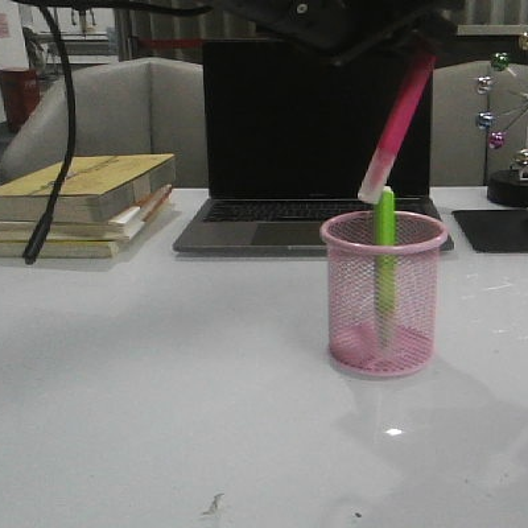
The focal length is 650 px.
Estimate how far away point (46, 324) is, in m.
0.556
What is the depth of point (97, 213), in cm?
67.7
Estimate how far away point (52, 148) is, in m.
1.156
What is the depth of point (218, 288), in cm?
62.5
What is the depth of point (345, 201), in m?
0.879
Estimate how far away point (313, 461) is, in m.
0.381
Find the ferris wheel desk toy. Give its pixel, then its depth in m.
(515, 115), 1.123 m
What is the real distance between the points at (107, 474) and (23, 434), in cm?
7.7
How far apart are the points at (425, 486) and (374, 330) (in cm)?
12.3
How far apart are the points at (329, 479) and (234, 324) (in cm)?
22.1
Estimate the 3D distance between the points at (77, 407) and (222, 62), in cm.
57.3
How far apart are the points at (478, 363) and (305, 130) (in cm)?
50.0
